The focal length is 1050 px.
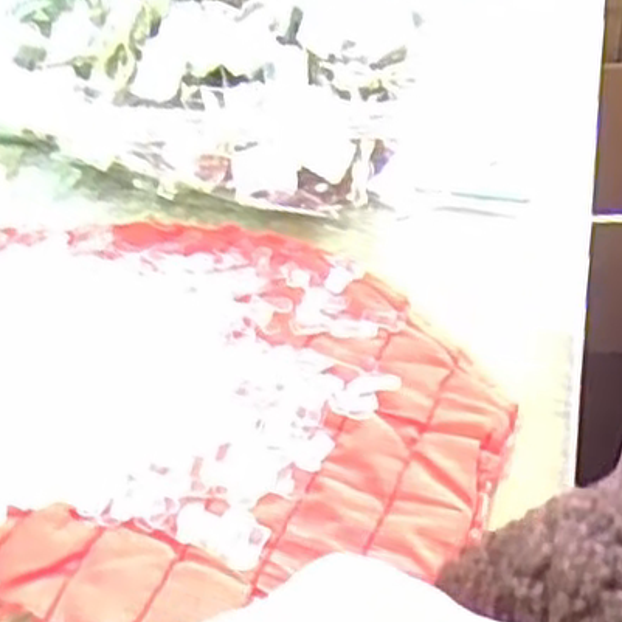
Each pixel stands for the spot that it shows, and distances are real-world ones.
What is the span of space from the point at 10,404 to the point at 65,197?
0.483 feet

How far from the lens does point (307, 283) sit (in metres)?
0.446

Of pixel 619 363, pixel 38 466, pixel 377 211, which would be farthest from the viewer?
pixel 619 363

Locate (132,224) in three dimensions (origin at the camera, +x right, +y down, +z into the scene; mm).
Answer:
(-81, -39, 484)

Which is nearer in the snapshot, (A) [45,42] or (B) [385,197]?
(B) [385,197]

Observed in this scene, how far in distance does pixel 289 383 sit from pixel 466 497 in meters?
0.083

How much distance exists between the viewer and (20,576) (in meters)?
0.327

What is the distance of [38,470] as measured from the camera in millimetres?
358

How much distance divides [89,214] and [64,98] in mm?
69

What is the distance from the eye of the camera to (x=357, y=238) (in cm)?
47.4

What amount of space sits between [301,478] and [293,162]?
0.581 ft

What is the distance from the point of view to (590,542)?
0.699ft

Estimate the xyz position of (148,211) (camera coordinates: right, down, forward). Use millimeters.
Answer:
(-76, -46, 495)

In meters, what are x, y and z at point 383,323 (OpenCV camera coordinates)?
(0.029, 0.005, 0.426)

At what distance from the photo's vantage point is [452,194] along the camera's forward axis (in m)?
0.500

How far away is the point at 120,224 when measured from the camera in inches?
19.17

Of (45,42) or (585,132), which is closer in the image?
(585,132)

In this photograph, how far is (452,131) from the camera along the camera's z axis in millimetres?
502

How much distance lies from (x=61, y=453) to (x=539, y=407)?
176mm

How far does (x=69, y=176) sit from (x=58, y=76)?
5.5 centimetres

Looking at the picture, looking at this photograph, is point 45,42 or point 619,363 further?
point 619,363

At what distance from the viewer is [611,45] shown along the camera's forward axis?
1.029 m

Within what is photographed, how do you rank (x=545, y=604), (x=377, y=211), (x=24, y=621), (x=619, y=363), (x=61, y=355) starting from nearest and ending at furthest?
1. (x=545, y=604)
2. (x=24, y=621)
3. (x=61, y=355)
4. (x=377, y=211)
5. (x=619, y=363)
